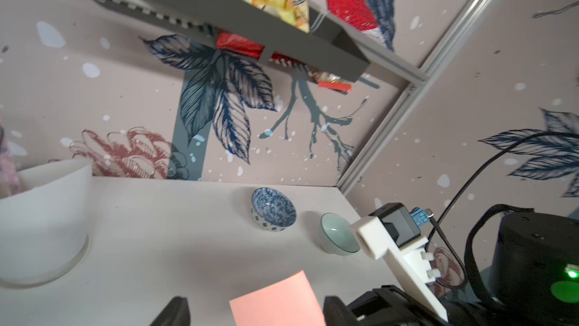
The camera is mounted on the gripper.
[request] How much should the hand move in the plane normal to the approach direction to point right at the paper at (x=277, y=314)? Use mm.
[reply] 17 millimetres to the right; 110 millimetres down
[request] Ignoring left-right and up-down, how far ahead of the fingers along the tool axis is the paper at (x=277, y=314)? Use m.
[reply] ~0.070 metres
